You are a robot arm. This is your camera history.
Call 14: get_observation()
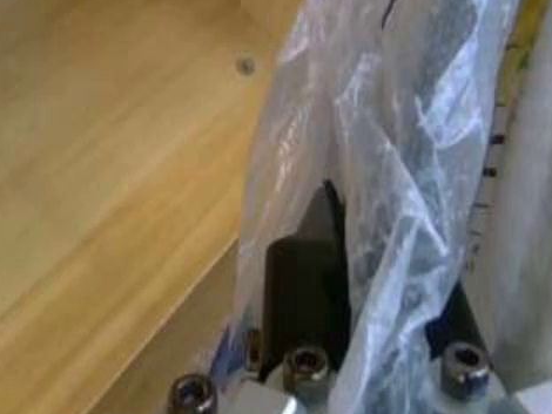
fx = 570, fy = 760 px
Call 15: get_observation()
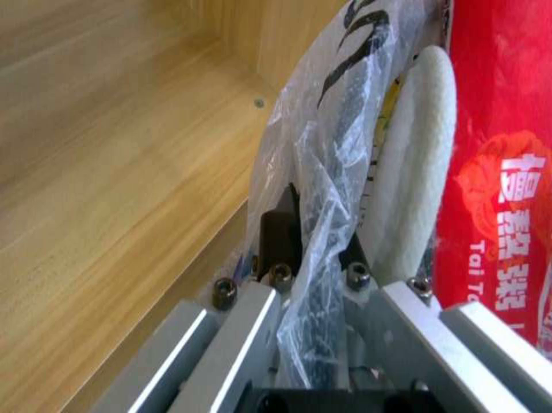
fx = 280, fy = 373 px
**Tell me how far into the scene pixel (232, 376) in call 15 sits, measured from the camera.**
2.6 in.

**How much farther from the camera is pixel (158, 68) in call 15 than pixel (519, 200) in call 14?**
10.8 in.

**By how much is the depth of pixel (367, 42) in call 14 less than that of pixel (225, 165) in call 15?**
7.9 in.

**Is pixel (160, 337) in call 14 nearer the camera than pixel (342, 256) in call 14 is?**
Nope.

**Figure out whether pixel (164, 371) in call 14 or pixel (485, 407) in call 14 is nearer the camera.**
Pixel (485, 407) in call 14.

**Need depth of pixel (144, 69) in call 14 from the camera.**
15.9 in.

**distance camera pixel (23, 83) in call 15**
12.8 in.

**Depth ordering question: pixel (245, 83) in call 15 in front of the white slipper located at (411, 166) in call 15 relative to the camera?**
Nope.

